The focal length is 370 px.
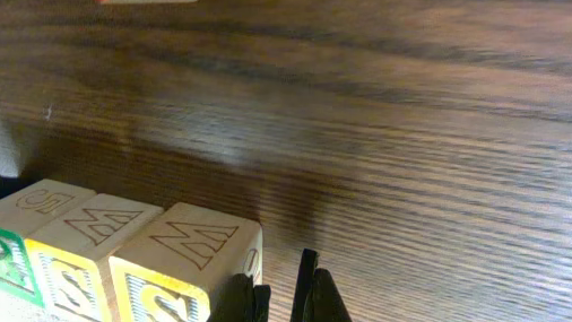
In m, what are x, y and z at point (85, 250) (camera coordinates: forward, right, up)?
(0.099, -0.056, -0.025)

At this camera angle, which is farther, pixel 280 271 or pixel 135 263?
pixel 280 271

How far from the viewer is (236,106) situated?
0.10m

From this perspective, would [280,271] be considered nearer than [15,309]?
Yes

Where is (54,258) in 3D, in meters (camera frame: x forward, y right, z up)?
(0.101, -0.067, -0.028)

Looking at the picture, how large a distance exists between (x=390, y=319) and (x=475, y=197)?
4.4cm

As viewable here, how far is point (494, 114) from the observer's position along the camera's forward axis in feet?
0.26

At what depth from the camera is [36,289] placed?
112mm

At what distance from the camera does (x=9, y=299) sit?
196mm

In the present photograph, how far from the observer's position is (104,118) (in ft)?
0.38

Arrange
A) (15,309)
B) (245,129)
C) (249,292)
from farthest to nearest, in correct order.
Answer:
(15,309)
(245,129)
(249,292)

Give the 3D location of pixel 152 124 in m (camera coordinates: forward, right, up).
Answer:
(0.111, -0.042, 0.011)

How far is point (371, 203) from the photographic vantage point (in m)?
0.10

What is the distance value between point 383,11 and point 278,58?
26 millimetres

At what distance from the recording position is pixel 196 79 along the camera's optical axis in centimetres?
10.0

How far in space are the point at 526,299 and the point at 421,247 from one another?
25mm

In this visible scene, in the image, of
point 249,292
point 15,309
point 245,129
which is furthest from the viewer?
point 15,309

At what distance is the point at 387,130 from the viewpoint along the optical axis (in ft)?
0.29

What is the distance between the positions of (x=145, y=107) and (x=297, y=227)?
5.9 centimetres

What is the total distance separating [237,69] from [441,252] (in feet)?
0.23

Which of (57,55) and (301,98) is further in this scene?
(57,55)

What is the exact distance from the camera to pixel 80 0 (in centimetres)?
10.4

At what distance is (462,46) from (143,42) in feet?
0.26
